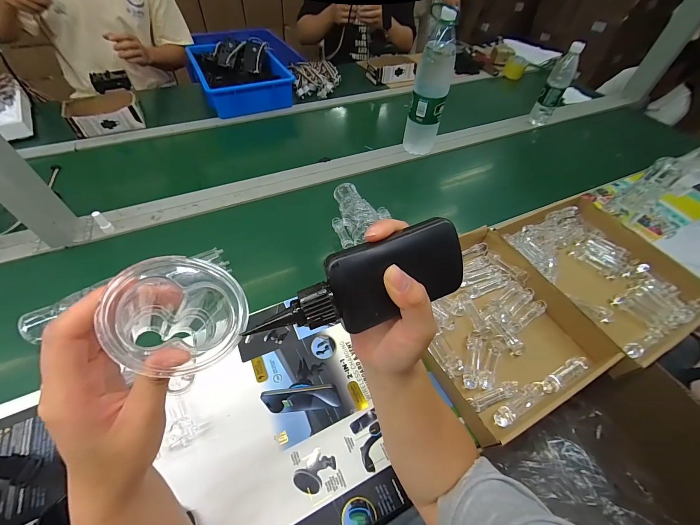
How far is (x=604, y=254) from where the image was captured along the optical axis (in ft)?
2.106

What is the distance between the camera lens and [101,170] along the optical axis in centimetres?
119.2

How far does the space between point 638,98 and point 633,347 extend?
1.322 m

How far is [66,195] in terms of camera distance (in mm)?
1117

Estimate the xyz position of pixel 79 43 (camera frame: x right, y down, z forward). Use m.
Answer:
(-0.915, -0.740, 1.000)

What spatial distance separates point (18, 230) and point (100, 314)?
75.9 cm

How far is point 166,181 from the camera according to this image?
144.6 centimetres

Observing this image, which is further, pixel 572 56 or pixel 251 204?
pixel 572 56

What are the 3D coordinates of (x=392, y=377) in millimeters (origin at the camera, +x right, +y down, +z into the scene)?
(35, 93, 241)

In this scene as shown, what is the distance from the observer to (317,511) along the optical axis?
0.362 metres

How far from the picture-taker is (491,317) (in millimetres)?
528

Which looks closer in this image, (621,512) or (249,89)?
(621,512)

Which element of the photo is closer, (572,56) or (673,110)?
(572,56)

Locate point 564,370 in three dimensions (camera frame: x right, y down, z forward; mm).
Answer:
(342, 171, 471)

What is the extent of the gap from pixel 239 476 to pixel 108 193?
1372mm

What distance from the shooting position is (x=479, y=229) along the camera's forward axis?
0.617 m

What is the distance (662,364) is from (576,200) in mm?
372

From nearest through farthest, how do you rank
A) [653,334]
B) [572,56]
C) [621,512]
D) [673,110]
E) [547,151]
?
[653,334] → [621,512] → [572,56] → [547,151] → [673,110]

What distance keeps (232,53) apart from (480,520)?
132.5 centimetres

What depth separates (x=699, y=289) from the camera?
543mm

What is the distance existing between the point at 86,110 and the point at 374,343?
1137mm

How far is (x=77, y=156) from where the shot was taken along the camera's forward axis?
1096mm

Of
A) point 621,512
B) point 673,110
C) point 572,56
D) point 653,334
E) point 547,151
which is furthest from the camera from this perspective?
point 673,110
